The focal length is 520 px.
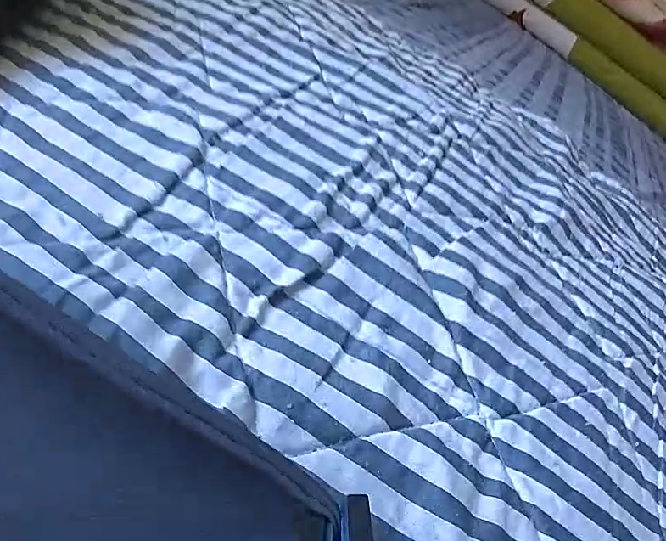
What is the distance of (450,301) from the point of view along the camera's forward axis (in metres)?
0.25

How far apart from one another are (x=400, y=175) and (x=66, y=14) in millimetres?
261

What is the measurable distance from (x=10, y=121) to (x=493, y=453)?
272 millimetres

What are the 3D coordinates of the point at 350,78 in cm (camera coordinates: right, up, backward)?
(1.3, 14.4, -37.6)

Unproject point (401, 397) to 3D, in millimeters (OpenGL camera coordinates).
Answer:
(27, -49, -200)

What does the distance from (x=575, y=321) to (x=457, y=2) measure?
777 millimetres

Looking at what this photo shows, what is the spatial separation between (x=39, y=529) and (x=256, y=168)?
19.2cm

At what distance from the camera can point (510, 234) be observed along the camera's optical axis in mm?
319

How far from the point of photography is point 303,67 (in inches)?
14.26

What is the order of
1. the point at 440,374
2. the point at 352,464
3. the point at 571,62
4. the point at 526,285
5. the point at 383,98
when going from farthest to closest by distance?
the point at 571,62, the point at 383,98, the point at 526,285, the point at 440,374, the point at 352,464

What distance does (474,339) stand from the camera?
0.24 m

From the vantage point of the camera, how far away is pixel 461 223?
304 mm

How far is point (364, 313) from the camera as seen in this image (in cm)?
22.3

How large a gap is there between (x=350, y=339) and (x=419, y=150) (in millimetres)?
175

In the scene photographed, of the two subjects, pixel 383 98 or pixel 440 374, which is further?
pixel 383 98

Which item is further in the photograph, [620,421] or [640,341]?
[640,341]

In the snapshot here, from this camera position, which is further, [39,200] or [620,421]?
[620,421]

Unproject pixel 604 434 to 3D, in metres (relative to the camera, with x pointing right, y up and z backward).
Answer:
(0.141, -0.079, -0.236)

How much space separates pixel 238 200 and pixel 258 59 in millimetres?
161

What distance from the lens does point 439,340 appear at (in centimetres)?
22.9

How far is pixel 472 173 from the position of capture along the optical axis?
1.157 ft

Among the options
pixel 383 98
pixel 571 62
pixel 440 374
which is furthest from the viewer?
pixel 571 62

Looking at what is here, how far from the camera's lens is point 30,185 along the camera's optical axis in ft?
0.65
